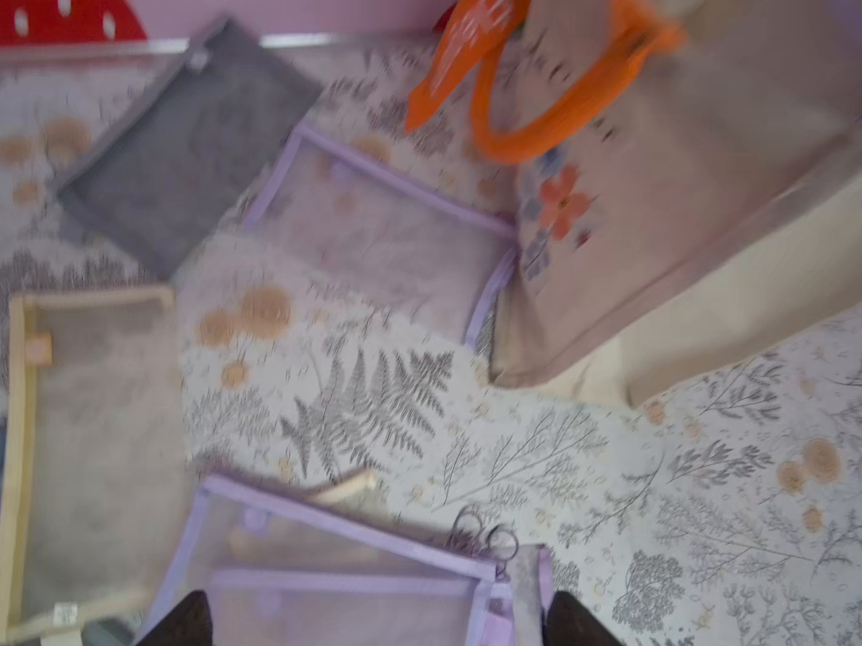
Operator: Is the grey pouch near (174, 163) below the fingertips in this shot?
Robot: no
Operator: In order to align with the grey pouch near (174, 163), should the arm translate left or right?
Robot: left
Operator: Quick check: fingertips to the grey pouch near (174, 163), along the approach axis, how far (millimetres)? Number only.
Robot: 345
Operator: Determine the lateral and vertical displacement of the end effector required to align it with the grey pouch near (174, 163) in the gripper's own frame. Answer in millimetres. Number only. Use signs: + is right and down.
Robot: [-189, -82]
